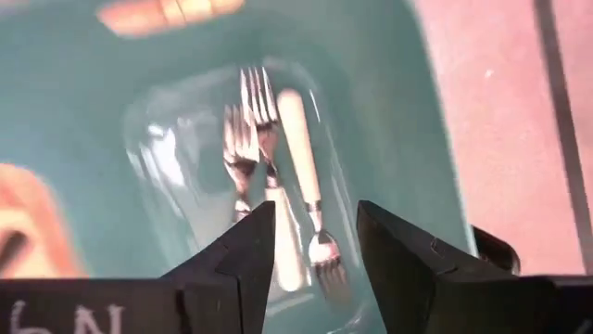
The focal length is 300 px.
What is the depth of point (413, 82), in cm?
13.4
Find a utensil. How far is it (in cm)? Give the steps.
Position in the image: (324, 255)
Opposite edges: (283, 91), (336, 300)
Size in the image = √((336 - 283)² + (300 - 91)²) = 216 px
Physical size ≈ 17.5 cm
Distance = focal length × physical size / size in the image = 300 × 17.5 / 216 = 24.3 cm
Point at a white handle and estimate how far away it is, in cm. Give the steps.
Position in the image: (291, 109)
Opposite edges: (286, 90), (314, 202)
Size in the image = √((314 - 286)² + (202 - 90)²) = 115 px
Physical size ≈ 8.9 cm
Distance = focal length × physical size / size in the image = 300 × 8.9 / 115 = 23.2 cm
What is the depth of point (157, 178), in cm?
22.8
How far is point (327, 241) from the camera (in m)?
0.245
